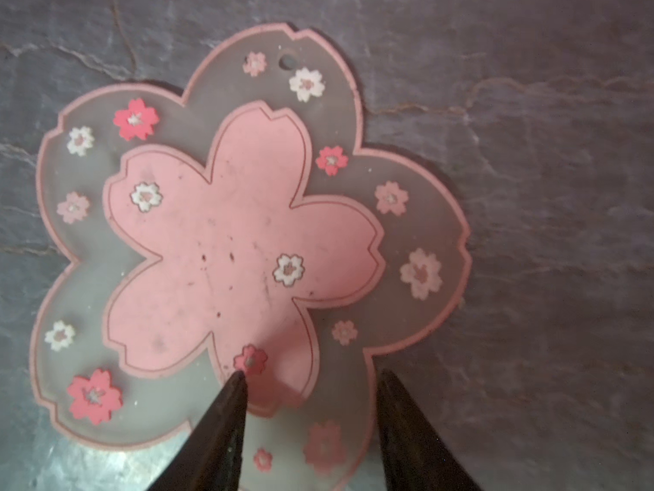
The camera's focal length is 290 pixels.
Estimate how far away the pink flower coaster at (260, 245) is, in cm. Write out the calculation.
Actual size ≈ 14.7 cm
Opposite edges: (60, 250), (469, 265)
Apparent size = √((469 − 60)² + (265 − 250)²) = 409 px
Distance from the camera = focal length × actual size ÷ apparent size = 290 × 14.7 ÷ 409 = 10.4 cm
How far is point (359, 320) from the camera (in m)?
0.10
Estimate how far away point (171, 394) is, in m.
0.10
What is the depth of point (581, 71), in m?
0.11
